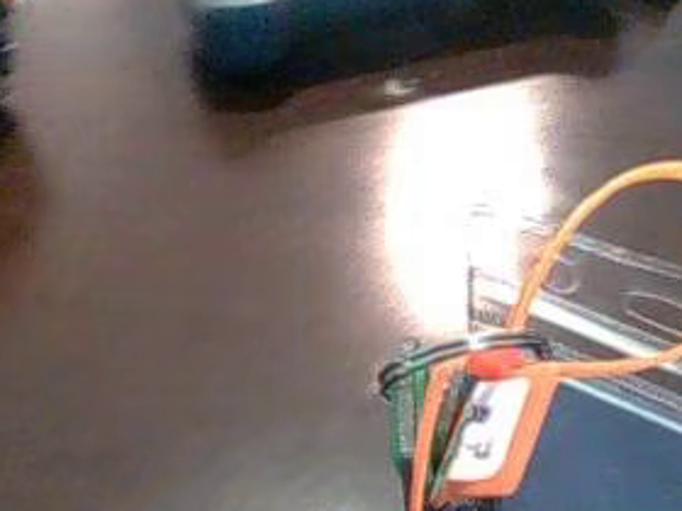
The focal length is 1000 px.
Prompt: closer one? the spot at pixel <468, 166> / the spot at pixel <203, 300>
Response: The spot at pixel <203, 300>

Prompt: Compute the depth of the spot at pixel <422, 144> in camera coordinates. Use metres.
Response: 0.358 m

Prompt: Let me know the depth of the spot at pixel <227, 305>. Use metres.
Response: 0.277 m

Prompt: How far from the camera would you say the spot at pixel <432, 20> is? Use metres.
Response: 0.433 m

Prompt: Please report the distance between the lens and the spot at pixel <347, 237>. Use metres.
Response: 0.307 m

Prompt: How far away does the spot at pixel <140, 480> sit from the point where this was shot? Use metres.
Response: 0.217 m

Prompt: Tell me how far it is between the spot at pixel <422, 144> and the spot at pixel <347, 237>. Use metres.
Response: 0.066 m

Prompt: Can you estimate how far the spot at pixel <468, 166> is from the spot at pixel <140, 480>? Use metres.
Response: 0.173 m

